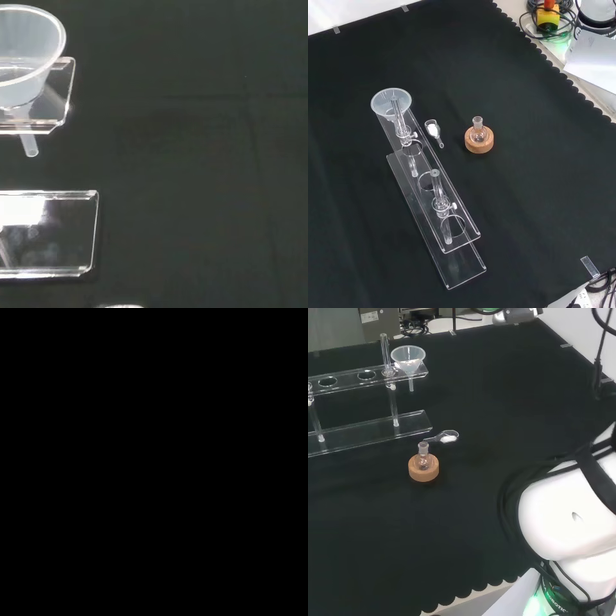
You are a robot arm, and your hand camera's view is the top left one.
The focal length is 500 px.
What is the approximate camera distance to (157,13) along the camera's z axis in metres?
0.785

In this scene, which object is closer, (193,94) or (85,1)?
(193,94)

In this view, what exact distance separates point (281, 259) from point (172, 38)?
38.5 cm

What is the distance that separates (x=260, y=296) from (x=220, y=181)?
141mm

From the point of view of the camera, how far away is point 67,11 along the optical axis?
0.786m

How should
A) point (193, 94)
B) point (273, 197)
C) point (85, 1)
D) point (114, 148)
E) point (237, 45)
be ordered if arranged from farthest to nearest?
point (85, 1) → point (237, 45) → point (193, 94) → point (114, 148) → point (273, 197)

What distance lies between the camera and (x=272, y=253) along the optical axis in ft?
1.609

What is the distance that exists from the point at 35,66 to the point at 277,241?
0.291 metres

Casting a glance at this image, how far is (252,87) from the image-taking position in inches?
26.11

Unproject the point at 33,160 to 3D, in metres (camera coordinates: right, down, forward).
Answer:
(-0.137, 0.008, 0.576)

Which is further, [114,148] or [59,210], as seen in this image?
[114,148]

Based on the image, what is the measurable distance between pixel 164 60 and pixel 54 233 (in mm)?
310

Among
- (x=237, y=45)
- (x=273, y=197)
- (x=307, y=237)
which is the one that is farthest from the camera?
(x=237, y=45)

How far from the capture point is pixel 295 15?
0.780m

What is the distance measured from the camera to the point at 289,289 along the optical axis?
46.4cm

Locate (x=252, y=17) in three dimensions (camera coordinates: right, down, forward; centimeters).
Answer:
(15.1, -20.9, 77.6)

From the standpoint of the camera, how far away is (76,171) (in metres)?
0.564

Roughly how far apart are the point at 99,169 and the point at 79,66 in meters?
0.192

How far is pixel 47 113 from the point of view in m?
0.358

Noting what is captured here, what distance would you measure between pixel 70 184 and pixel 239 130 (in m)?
0.213

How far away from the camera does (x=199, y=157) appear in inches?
22.73

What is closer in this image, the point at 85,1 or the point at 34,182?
the point at 34,182

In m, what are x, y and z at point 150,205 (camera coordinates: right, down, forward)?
(-0.003, 0.055, 0.531)
